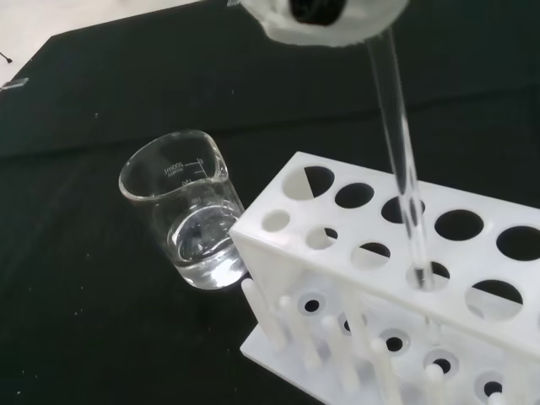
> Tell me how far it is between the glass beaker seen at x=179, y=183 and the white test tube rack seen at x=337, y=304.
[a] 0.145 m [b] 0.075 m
[a]
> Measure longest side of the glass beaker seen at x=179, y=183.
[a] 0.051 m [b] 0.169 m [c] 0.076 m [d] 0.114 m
[d]
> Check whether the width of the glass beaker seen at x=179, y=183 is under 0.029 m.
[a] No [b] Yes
[a]
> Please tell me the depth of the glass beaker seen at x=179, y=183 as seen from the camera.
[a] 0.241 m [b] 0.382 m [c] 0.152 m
[b]
